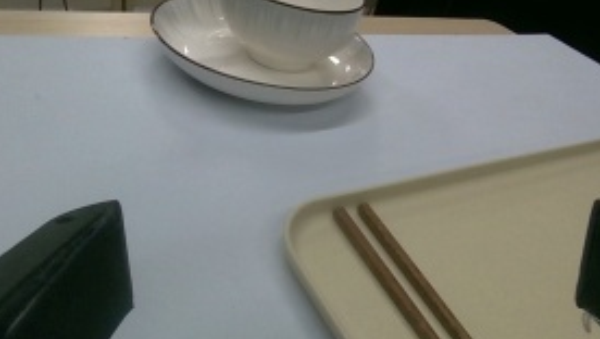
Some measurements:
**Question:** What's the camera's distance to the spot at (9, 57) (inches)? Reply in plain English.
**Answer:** The spot at (9, 57) is at a depth of 13.4 in.

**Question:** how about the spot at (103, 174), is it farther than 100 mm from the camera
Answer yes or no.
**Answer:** yes

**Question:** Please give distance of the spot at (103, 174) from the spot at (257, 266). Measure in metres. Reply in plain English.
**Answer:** The vector from the spot at (103, 174) to the spot at (257, 266) has a length of 0.105 m.

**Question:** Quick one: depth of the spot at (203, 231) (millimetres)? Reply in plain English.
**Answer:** Relative to the camera, the spot at (203, 231) sits at a depth of 250 mm.

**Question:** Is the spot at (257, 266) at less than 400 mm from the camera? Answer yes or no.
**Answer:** yes

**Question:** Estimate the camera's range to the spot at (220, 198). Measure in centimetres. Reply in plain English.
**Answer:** In this image, the depth of the spot at (220, 198) is roughly 27.3 cm.

